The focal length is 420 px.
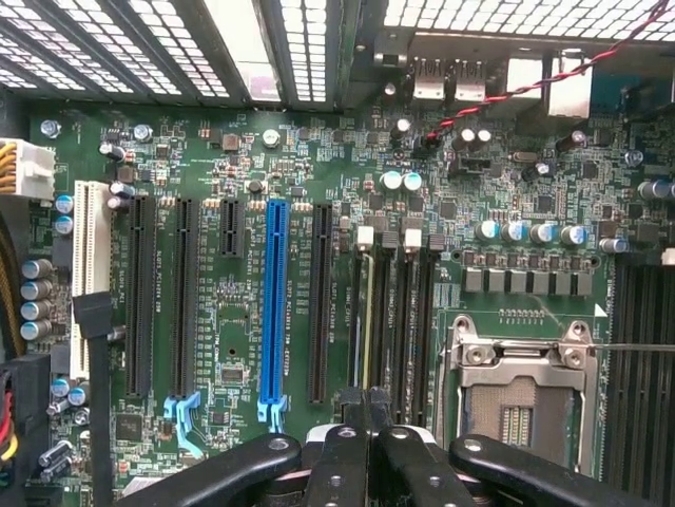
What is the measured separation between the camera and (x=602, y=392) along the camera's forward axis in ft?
0.645

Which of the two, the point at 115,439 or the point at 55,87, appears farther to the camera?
the point at 115,439

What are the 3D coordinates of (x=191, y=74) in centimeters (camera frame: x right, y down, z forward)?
(-5.4, -6.9, 15.5)

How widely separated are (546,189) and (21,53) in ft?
0.712

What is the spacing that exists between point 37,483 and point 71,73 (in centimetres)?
18.3

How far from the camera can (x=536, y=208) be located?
0.193m

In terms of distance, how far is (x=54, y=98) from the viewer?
18.4cm

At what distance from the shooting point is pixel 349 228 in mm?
190

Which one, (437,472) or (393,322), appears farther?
(393,322)

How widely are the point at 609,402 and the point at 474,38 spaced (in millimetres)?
176

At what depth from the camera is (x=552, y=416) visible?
0.635 feet

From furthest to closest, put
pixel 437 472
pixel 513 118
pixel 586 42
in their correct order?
1. pixel 513 118
2. pixel 586 42
3. pixel 437 472

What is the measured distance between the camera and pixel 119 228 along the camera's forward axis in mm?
189

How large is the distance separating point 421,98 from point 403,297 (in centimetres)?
8.7

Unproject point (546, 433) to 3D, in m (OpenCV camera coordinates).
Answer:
(0.099, 0.082, 0.194)

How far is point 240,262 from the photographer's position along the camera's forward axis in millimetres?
191

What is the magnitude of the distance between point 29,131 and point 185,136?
7.1 cm

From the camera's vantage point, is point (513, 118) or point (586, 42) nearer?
point (586, 42)

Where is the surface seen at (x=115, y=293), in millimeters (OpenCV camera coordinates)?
(-102, 16, 190)

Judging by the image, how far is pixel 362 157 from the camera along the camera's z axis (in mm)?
191

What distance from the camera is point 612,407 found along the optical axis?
19.5 cm

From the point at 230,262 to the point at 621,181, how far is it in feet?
0.616

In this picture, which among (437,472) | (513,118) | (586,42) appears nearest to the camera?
(437,472)
